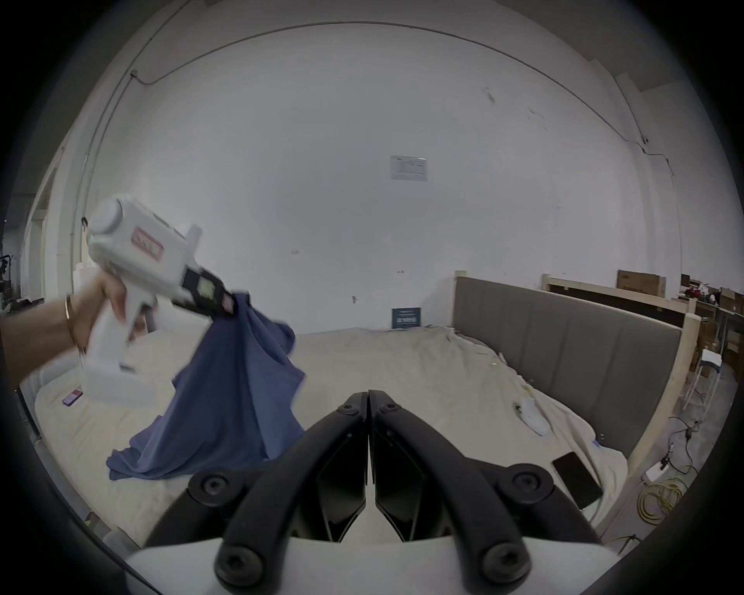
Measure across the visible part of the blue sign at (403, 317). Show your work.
True size ≈ 17.3 cm
Edge pixels: (392, 318), (420, 317)
Apparent size = √((420 - 392)² + (318 - 317)²) = 28 px
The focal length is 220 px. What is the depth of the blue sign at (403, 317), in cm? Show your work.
Depth = focal length · true size / apparent size = 220 · 17.3 / 28 = 135.9 cm
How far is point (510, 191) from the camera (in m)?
1.218
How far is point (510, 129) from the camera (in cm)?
112.5
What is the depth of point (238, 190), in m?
1.085
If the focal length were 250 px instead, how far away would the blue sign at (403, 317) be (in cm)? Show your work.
Depth = focal length · true size / apparent size = 250 · 17.3 / 28 = 154.5 cm
